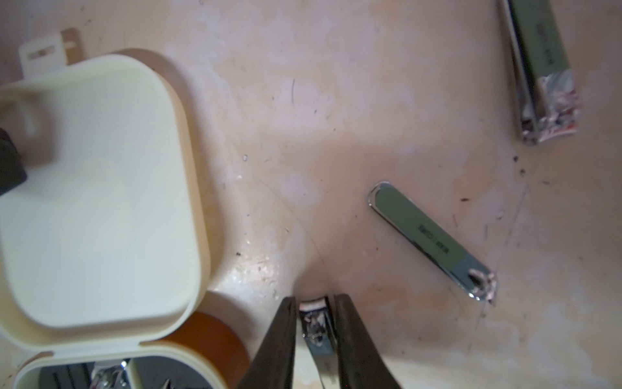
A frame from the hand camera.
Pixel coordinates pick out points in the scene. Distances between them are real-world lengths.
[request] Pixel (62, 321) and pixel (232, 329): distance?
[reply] 81 millimeters.
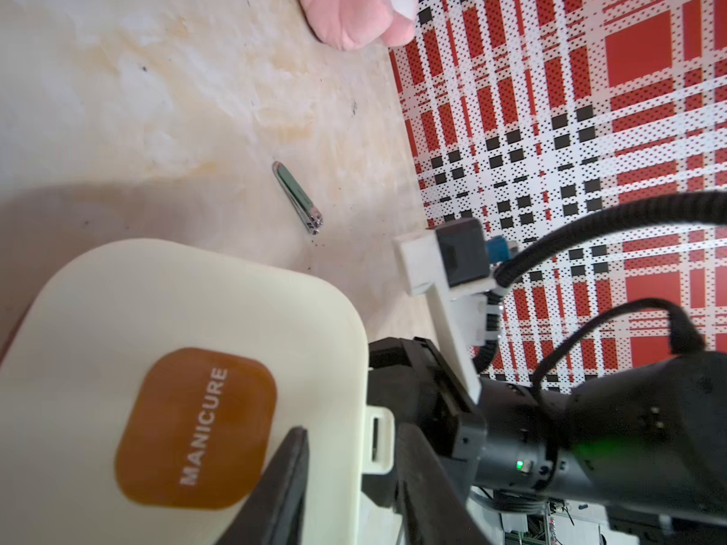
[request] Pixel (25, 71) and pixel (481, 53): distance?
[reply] 591 millimeters.
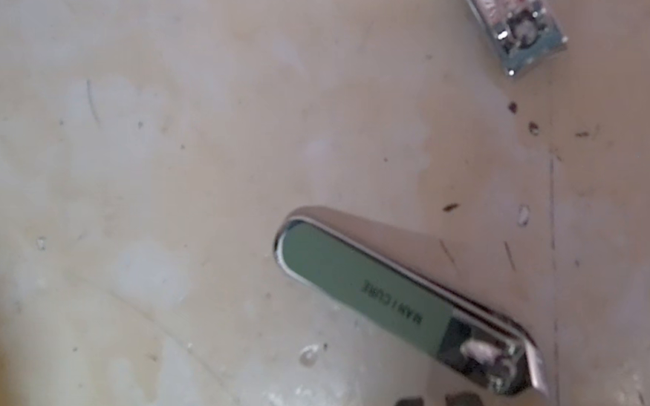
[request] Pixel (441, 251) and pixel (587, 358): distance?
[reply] 37 millimeters.
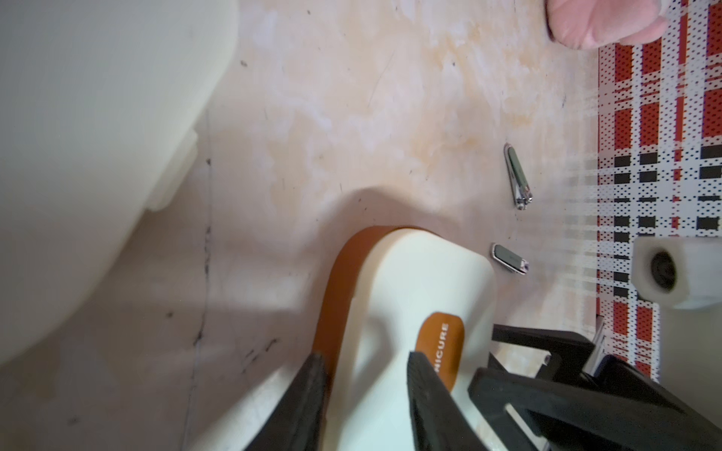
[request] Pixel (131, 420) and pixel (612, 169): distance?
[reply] 710 millimeters.
